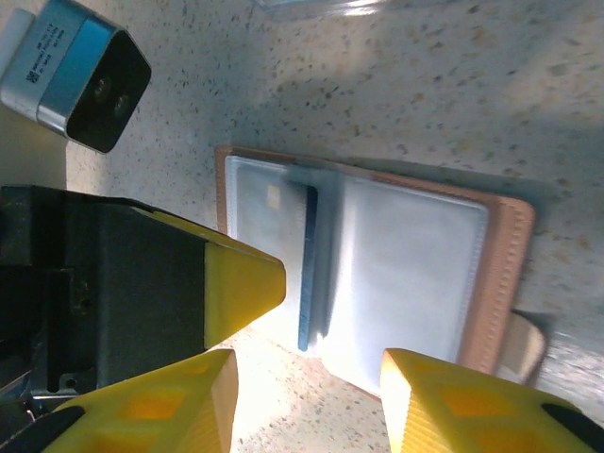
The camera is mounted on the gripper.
From the viewpoint of this photo, the wallet near (415, 274) is 0.138 m away.
By my estimate, the blue card near (308, 264) is 0.170 m from the camera.
In this photo, of the spot at (29, 164) and the spot at (583, 435), the more distant one is the spot at (29, 164).
Comparing how far the spot at (319, 349) and the spot at (189, 166) are from the camera, the farther is the spot at (189, 166).
The range from the camera to the spot at (24, 221) is 0.105 m.
From the lens, the spot at (256, 435) is about 0.260 m away.
